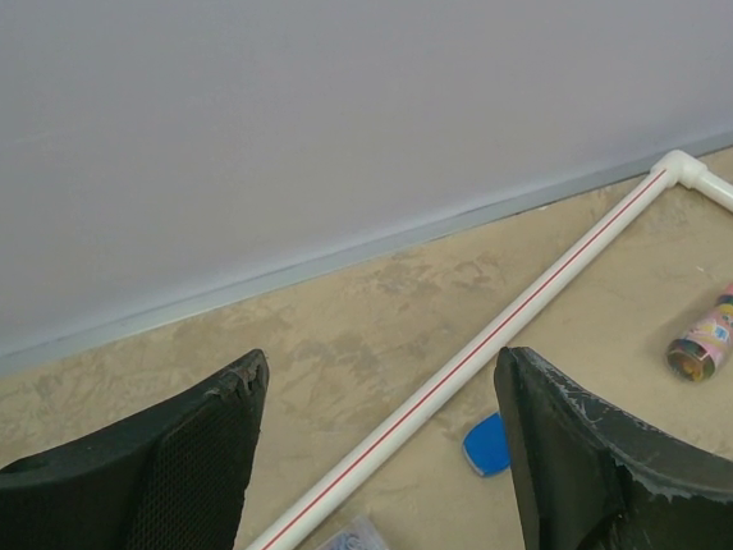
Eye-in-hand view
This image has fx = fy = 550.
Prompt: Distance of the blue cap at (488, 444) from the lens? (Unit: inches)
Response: 17.9 in

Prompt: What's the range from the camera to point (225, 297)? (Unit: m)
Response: 0.570 m

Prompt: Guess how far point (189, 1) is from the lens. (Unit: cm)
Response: 36.6 cm

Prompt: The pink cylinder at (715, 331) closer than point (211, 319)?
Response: yep

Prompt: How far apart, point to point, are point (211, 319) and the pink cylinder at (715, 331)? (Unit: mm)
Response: 479 mm

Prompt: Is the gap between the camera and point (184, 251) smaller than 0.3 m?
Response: nope

